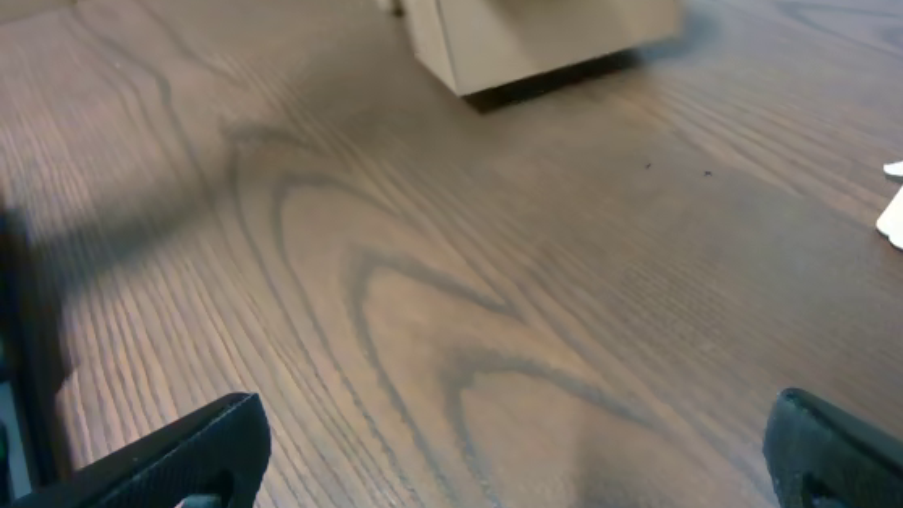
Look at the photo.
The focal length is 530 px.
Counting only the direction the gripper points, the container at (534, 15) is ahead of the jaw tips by 31.7 cm.
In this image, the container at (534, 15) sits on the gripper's right.
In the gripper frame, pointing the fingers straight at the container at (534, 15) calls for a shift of 1.3 cm to the right and 6.2 cm up.
